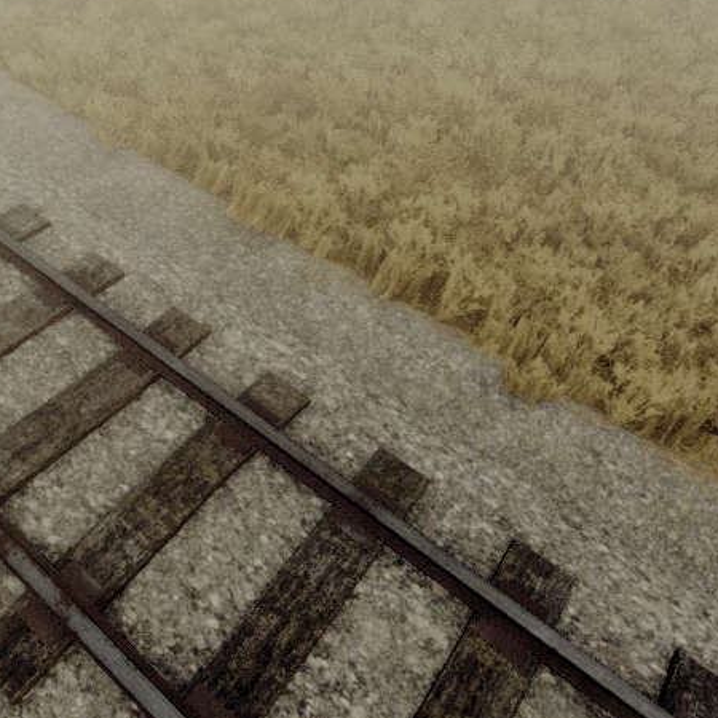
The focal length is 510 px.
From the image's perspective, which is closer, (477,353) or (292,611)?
(292,611)

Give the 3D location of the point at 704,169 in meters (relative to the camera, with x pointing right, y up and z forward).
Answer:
(4.49, 2.44, 6.97)

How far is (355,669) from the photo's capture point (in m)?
2.84

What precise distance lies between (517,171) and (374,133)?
2.14 metres

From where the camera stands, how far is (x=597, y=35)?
9.83 metres

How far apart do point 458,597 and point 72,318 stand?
12.2 feet

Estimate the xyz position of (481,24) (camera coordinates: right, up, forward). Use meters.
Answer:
(2.28, 6.28, 10.09)

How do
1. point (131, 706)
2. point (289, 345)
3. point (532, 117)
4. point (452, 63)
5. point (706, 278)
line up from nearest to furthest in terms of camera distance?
point (131, 706) → point (289, 345) → point (706, 278) → point (532, 117) → point (452, 63)

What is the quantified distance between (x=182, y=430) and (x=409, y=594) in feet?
6.40

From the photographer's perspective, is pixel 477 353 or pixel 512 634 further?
pixel 477 353

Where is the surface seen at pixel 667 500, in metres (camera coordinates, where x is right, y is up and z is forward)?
(2.29, -1.06, 3.84)

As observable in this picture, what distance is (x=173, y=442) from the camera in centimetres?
362

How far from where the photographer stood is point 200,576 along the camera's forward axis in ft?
10.1

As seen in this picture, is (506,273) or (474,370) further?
(506,273)

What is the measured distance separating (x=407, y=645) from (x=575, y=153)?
673cm

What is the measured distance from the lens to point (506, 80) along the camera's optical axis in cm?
859

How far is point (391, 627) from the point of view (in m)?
2.99

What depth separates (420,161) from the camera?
6453 mm

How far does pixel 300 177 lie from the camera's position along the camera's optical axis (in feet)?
19.9

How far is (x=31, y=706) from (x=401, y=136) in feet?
22.6

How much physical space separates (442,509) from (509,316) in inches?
89.2

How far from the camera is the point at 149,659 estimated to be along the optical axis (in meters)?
2.77

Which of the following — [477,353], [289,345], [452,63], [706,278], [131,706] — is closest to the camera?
[131,706]
